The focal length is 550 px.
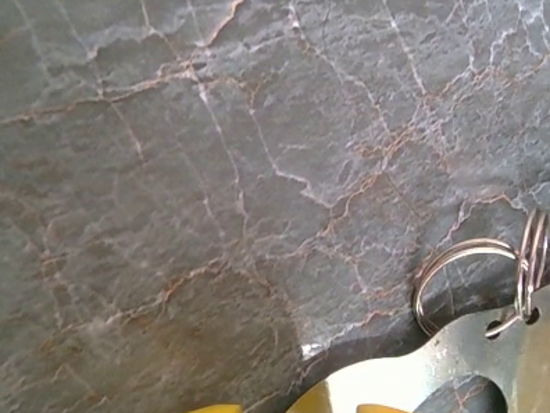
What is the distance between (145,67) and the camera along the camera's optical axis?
7.8 centimetres

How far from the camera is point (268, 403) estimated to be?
94 mm

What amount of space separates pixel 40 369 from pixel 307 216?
4.7 cm

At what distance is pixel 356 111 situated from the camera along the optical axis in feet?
0.31

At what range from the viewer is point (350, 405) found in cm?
10.1

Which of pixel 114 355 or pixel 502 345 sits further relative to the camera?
pixel 502 345

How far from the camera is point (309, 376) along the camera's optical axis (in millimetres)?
97

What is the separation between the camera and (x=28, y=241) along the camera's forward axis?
7.4 cm

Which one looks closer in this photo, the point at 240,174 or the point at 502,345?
the point at 240,174

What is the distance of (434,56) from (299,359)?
5.9 cm

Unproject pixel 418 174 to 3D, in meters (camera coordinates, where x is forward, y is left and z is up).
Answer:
(0.101, -0.027, 0.006)

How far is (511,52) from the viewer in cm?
10.6

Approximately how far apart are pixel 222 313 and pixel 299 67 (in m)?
0.04

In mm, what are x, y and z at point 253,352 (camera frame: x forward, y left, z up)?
(92, 4, -25)

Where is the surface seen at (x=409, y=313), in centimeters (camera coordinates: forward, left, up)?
(10.5, -2.6, -2.1)

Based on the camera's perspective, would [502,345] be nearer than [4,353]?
No

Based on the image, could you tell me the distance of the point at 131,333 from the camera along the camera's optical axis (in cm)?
8.2

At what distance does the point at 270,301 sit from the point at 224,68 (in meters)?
0.04

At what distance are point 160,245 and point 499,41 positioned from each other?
0.244 feet

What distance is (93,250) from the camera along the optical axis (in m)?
0.08

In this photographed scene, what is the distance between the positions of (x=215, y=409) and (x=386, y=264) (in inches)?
1.57
